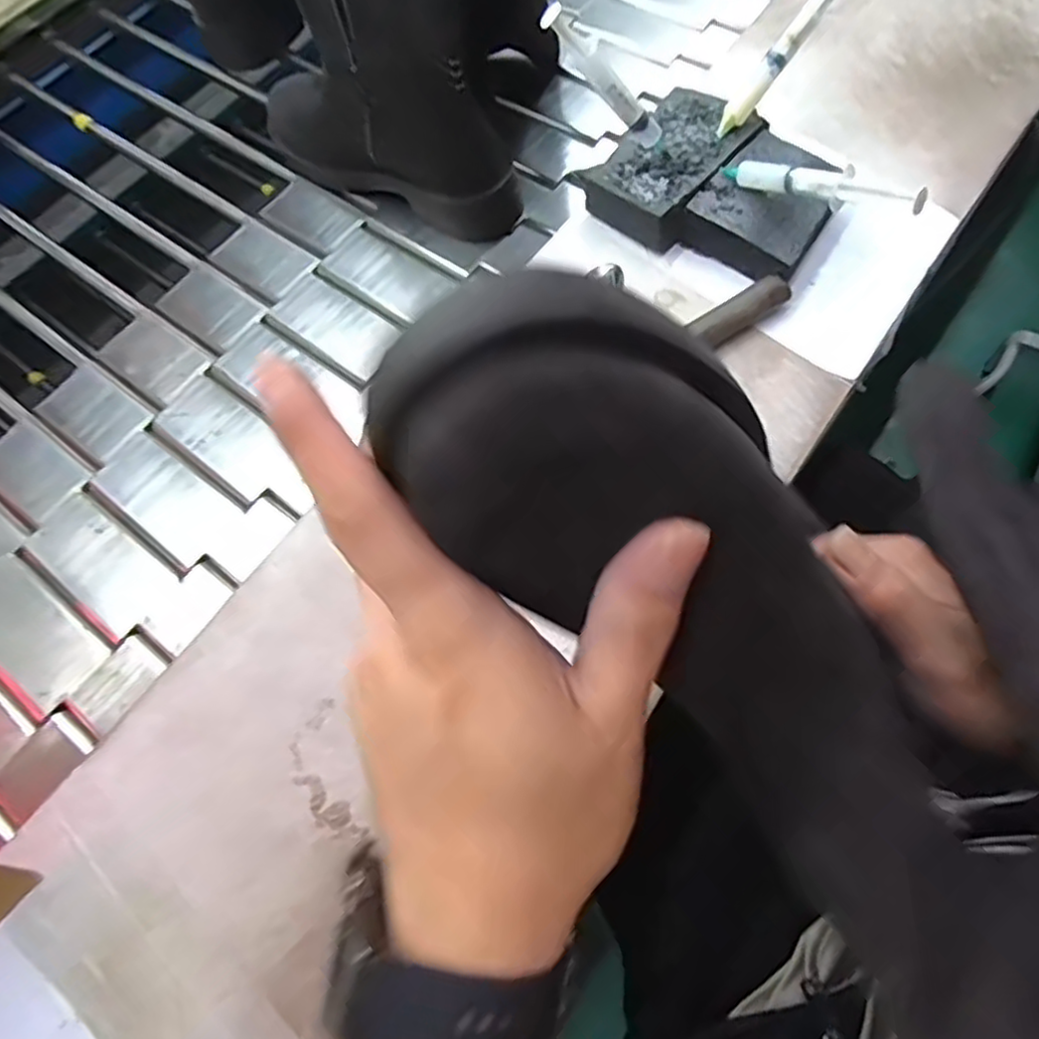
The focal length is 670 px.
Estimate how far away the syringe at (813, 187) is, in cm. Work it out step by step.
Edges: (722, 170), (927, 199)
Real span ~ 13.6 cm
Apparent span = sqrt((927 - 722)**2 + (199 - 170)**2) = 207 px
Distance from the camera = focal length * real span / apparent span = 670 * 13.6 / 207 = 44.0 cm
